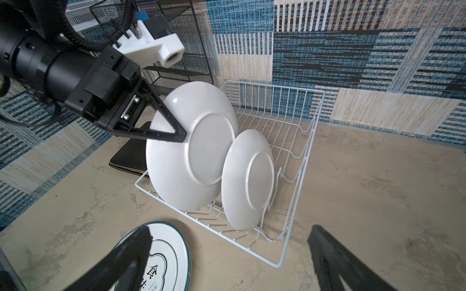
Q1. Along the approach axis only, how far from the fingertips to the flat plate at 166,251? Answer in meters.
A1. 0.164 m

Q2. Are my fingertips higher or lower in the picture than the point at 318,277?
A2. higher

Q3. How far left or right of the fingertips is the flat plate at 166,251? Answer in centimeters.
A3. 14.0 cm to the left

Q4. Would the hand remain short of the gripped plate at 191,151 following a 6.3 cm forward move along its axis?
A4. yes

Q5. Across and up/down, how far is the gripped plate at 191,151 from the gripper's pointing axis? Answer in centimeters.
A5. 5.4 cm to the left / 2.9 cm down

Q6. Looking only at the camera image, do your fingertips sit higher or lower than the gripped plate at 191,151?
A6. lower

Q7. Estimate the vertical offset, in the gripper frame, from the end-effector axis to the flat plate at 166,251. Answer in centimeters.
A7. 27.8 cm down

